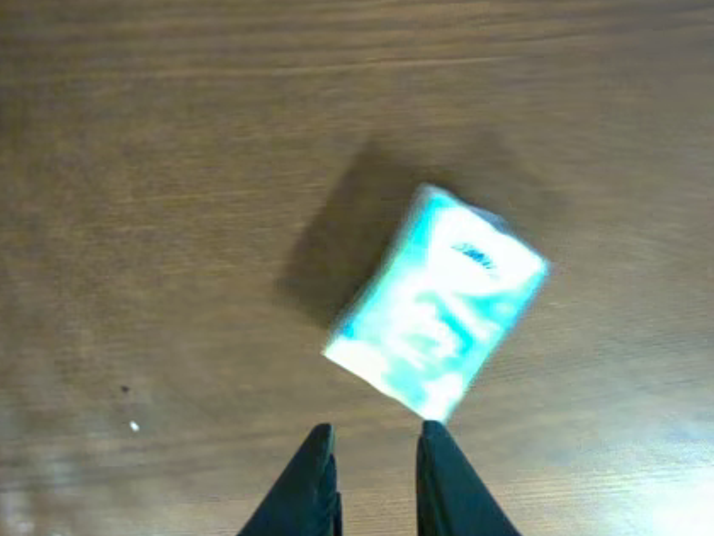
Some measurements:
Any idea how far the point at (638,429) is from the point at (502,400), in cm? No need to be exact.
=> 6
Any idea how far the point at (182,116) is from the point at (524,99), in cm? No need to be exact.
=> 14
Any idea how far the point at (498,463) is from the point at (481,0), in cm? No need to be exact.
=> 19
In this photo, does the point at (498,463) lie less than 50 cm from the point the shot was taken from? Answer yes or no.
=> Yes
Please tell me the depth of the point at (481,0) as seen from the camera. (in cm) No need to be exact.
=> 22
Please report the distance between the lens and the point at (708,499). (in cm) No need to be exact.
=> 24
